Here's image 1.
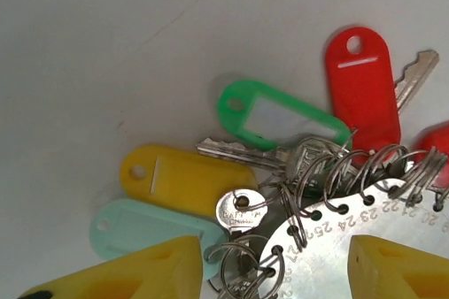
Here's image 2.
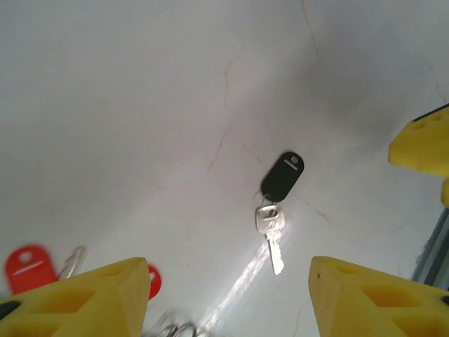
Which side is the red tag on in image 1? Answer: right
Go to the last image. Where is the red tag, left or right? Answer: left
